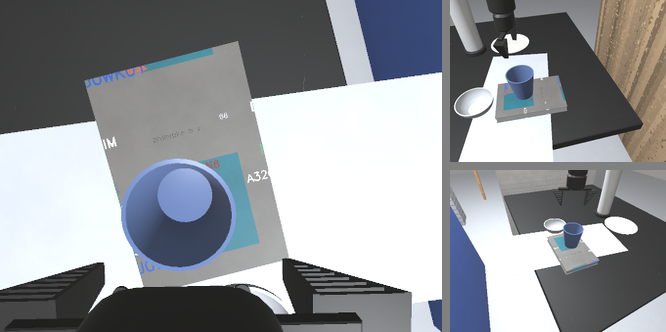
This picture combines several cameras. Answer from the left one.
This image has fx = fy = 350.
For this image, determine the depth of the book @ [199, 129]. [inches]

Estimated at 12.5 inches.

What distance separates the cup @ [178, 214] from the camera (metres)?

Roughly 0.319 metres.

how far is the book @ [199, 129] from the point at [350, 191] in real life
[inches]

About 6.3 inches, straight-line.

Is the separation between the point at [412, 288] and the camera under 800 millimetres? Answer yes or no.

yes

